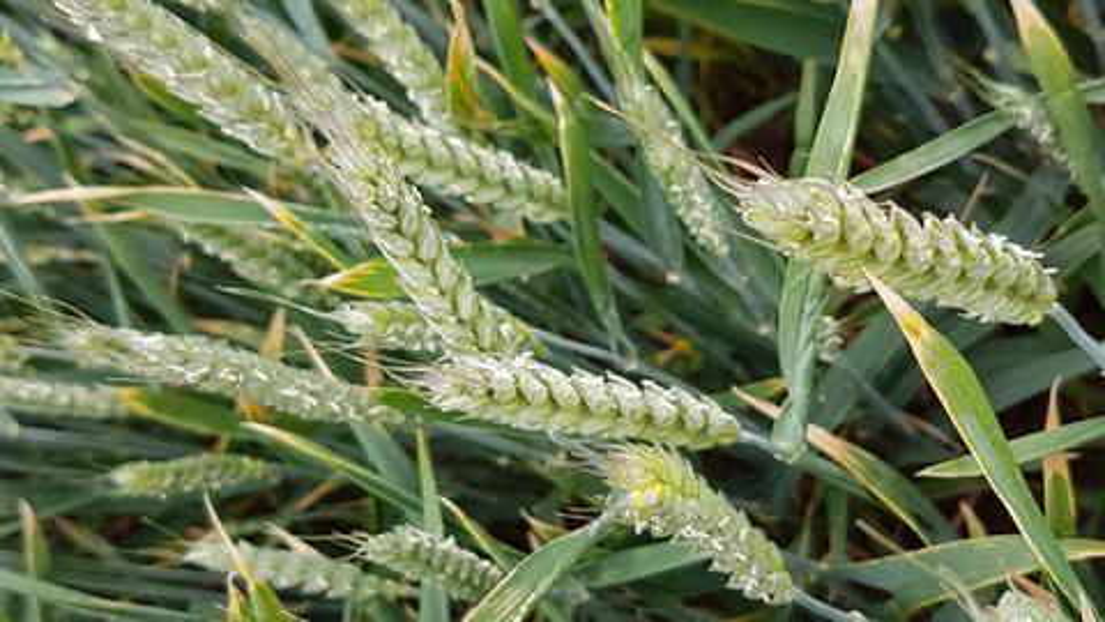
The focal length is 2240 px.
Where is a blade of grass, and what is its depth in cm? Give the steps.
Location: (981, 436)
Opposite edges: (869, 275), (1078, 602)
Span in the image = √((1078 - 869)² + (602 - 275)²) = 388 px
Real span ≈ 9.1 cm
Depth = focal length · real span / span in the image = 2240 · 9.1 / 388 = 52.5 cm
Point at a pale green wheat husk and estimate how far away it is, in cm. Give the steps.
Location: (224, 372)
Opposite edges: (63, 335), (399, 418)
Span in the image = √((399 - 63)² + (418 - 335)²) = 346 px
Real span ≈ 9.2 cm
Depth = focal length · real span / span in the image = 2240 · 9.2 / 346 = 59.6 cm
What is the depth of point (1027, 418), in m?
0.75
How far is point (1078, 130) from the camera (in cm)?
60.1
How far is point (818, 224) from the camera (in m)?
0.45
